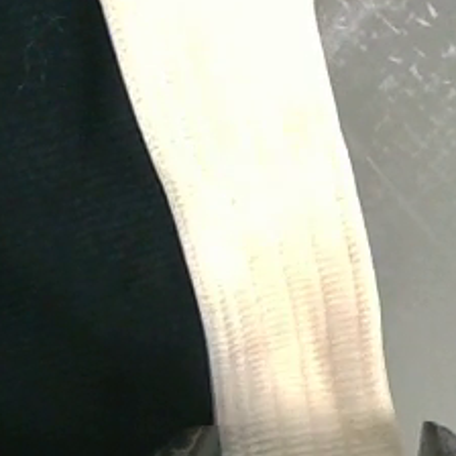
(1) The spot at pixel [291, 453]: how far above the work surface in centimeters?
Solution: 1.8
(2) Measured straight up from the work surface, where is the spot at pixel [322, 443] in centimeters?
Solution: 1.8
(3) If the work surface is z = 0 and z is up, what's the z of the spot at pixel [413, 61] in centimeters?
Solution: 0.0
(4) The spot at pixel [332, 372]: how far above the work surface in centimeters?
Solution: 1.6
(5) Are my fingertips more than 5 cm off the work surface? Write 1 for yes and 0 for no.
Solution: 0
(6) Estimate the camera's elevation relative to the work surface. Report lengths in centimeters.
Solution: 15.8
